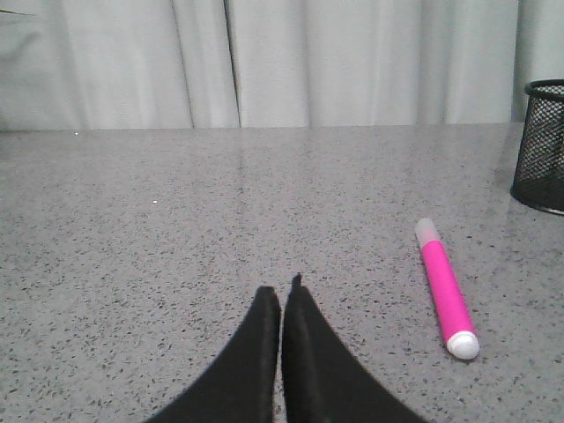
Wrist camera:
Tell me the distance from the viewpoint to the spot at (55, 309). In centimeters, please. It's about 26.6 cm away.
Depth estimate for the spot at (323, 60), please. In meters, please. About 0.644 m from the camera.
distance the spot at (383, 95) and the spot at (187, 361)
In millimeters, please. Around 502 mm.
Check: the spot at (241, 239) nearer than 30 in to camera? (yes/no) yes
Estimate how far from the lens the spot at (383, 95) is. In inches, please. About 24.6 in.
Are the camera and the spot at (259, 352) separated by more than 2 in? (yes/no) yes
